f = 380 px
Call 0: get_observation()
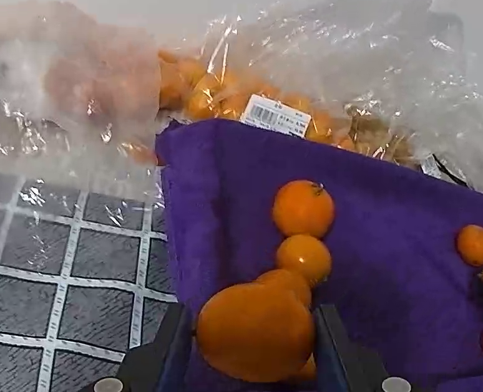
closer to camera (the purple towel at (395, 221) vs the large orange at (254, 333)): the large orange
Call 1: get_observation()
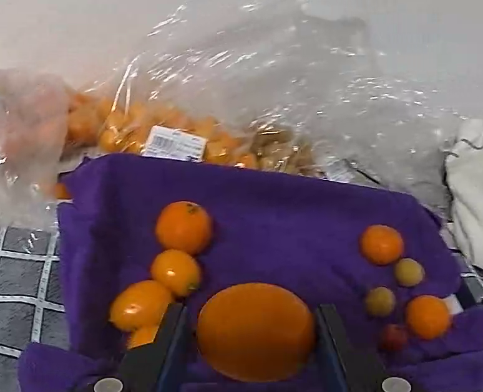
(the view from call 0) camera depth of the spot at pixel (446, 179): 373 millimetres
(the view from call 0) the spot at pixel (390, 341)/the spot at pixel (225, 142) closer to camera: the spot at pixel (390, 341)
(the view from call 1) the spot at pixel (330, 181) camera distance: 378 millimetres
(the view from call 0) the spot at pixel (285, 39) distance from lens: 349 millimetres
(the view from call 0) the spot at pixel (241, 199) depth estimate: 265 millimetres
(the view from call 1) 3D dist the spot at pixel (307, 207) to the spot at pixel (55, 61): 319 millimetres
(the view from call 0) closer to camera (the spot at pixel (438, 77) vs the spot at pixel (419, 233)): the spot at pixel (419, 233)
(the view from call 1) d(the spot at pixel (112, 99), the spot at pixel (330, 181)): 239 millimetres
